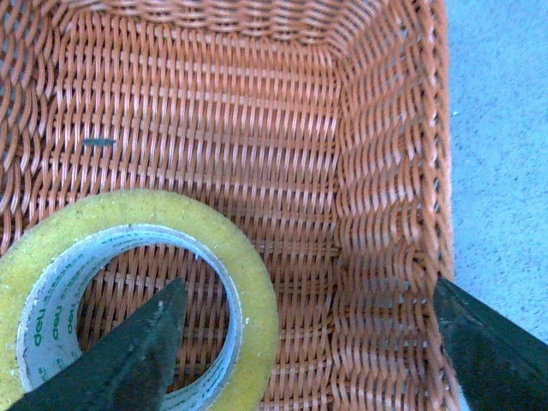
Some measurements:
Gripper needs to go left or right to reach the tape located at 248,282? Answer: left
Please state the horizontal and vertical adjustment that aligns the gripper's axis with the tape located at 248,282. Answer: left: 1.8 cm, down: 2.2 cm
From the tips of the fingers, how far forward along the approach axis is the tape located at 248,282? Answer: around 2.6 cm
